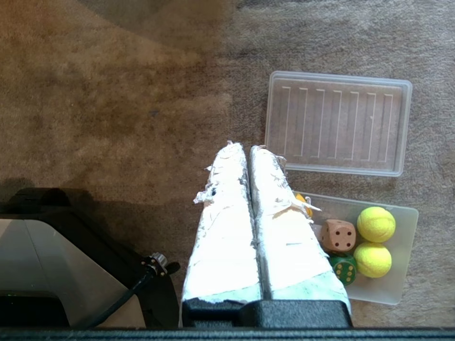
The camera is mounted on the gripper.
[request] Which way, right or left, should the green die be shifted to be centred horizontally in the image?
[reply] Left
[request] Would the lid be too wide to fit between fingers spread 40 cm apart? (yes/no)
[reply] No
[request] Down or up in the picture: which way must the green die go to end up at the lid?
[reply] Up
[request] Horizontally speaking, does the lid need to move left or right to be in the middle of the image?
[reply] Left
